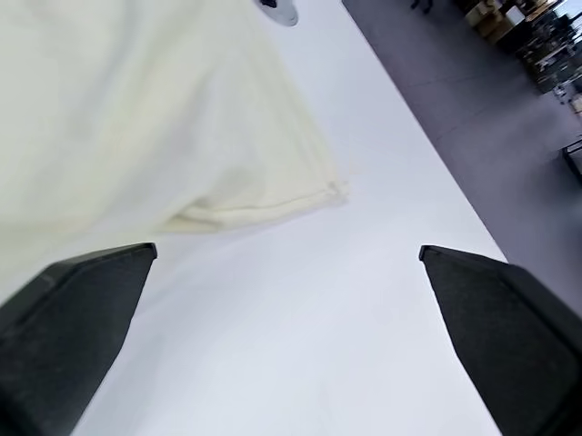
> What's farther from the viewpoint: the point at 225,262 or the point at 357,239?
The point at 357,239.
> What's the 3D distance the point at 376,233 to the point at 461,341?
17.3 centimeters.
> Is the point at 95,372 out past 3 centimeters from the camera?
Yes.
> Tell me the distance from the viewpoint to the point at 179,113.
18.0 centimeters.
> Report the depth value at the point at 461,341.
7.8 centimeters.
> For the log: distance between the point at 225,262 and the point at 95,372?
9.4 centimeters.
> What distance separates the point at 303,167 from the camera?
22.5 centimeters.
